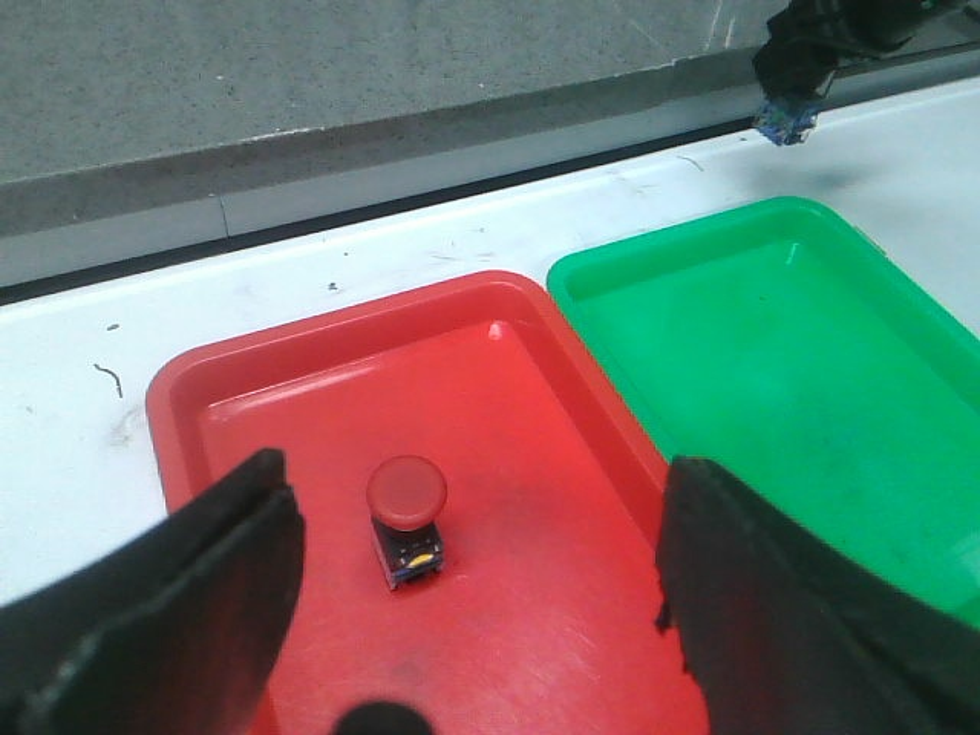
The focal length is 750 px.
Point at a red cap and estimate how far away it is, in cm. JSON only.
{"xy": [406, 489], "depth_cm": 35.6}
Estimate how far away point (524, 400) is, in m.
0.489
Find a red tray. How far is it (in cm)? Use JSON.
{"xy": [532, 636], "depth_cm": 38.9}
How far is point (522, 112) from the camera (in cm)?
57.9
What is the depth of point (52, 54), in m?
0.545
